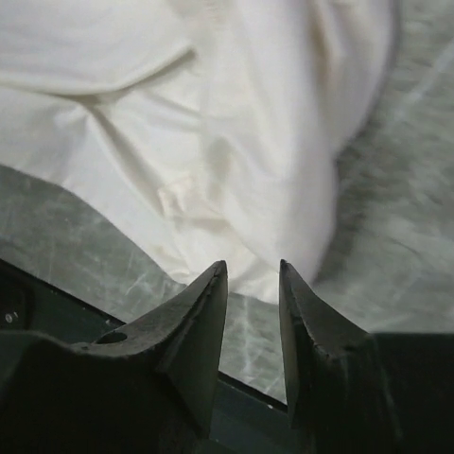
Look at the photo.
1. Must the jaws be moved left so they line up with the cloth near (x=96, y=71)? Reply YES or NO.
YES
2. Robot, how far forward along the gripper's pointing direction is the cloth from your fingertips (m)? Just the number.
0.223
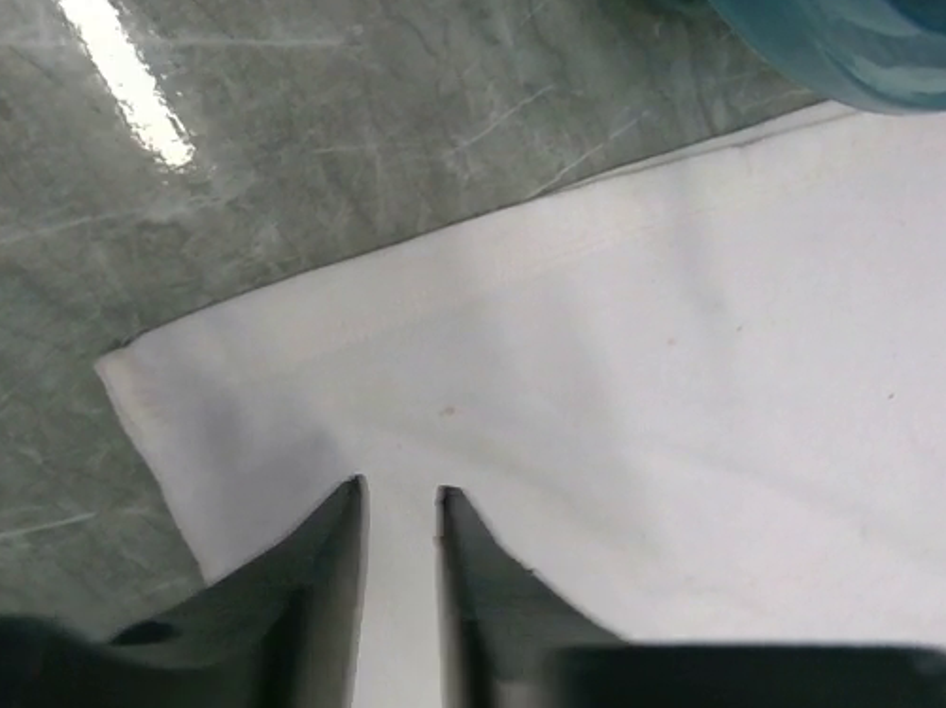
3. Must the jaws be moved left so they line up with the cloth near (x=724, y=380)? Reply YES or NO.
NO
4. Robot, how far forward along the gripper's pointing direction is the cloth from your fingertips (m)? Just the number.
0.100
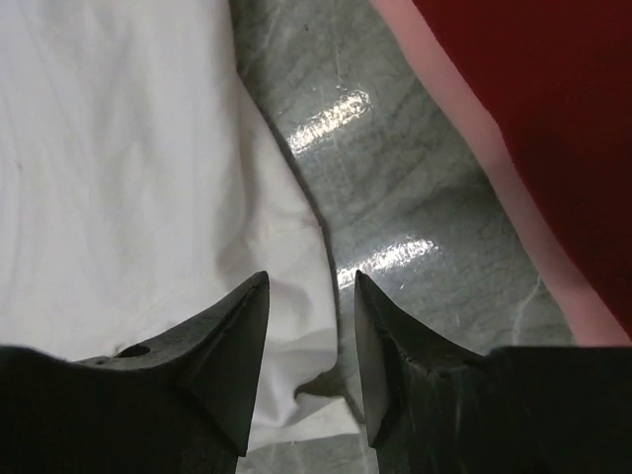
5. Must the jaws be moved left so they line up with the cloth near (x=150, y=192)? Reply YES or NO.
YES
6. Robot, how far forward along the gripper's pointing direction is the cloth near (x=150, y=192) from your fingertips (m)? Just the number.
0.091
